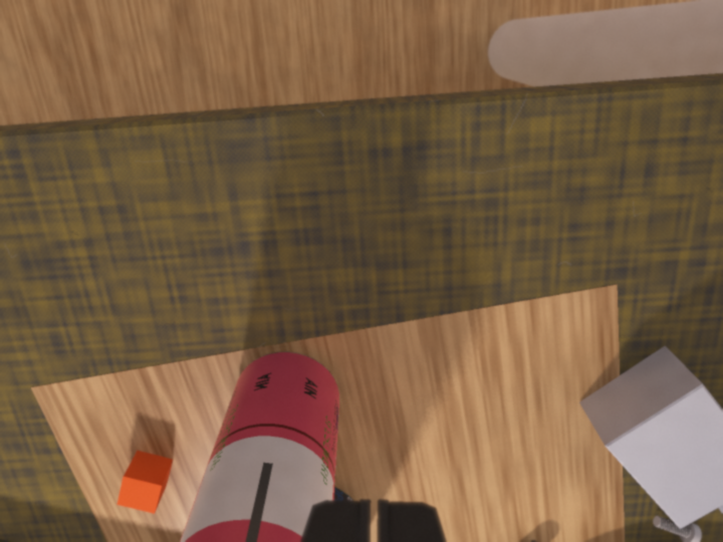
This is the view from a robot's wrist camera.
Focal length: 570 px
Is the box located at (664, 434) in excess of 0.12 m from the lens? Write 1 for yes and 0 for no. 1
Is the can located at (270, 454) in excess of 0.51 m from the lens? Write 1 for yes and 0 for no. 0
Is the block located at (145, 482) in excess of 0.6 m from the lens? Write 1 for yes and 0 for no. 0
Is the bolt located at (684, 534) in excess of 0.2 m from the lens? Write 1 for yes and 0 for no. 1
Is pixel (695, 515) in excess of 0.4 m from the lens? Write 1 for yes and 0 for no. 0
